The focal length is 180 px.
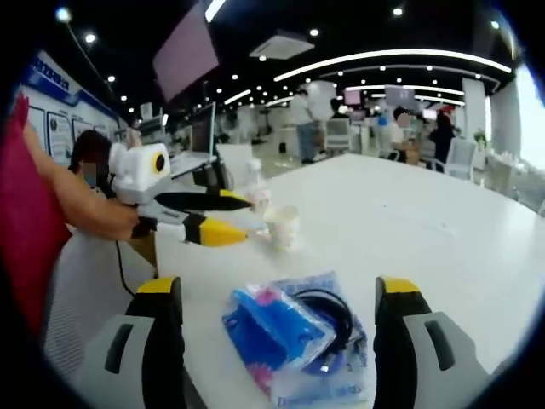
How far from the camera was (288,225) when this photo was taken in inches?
13.13

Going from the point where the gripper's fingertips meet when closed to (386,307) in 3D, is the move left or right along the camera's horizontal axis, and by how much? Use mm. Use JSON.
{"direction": "right", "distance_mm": 45}

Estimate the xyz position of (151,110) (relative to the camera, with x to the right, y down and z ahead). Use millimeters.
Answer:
(-3037, -2214, 3216)

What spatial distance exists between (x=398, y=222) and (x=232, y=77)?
5.08m

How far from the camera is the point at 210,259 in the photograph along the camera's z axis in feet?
1.20

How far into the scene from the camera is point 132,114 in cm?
308.9

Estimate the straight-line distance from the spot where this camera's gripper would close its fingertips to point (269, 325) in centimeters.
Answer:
9.9

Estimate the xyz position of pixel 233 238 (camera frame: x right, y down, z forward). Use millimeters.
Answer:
(-45, 39, 187)

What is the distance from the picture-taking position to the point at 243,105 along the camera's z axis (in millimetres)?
4741

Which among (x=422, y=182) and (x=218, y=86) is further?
(x=218, y=86)

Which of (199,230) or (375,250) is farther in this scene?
(375,250)

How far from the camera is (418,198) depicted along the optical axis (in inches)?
18.85

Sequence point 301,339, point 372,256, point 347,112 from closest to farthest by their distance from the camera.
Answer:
point 301,339 → point 372,256 → point 347,112

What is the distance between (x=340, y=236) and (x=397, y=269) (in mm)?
154

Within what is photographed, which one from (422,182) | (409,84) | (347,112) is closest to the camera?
(422,182)

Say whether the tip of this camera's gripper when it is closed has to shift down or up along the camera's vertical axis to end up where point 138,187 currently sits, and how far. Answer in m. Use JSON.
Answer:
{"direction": "up", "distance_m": 0.070}

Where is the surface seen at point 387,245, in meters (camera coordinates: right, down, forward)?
(0.239, 0.095, 0.325)

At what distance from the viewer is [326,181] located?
70.6 centimetres

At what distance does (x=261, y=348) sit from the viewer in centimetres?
15.8

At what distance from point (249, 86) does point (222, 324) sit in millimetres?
5657

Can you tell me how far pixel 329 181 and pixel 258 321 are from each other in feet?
2.07

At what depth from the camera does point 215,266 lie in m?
0.34

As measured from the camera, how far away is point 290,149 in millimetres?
5056

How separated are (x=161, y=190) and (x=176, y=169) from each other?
1.847 feet

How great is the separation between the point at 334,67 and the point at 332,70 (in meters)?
0.19

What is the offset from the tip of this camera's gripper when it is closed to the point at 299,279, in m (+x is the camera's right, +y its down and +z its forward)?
(0.030, 0.081, 0.167)

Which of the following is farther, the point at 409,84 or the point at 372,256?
the point at 409,84
